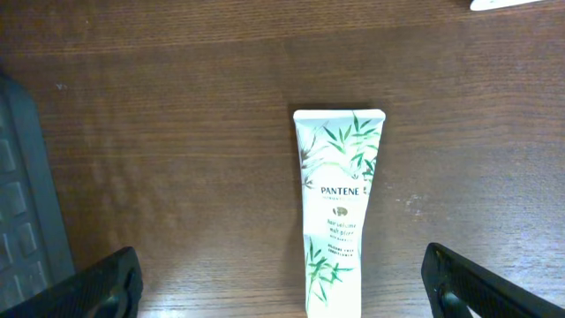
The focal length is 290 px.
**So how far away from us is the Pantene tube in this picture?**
Approximately 9.4 in

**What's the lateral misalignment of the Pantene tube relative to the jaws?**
Right 1.8 in

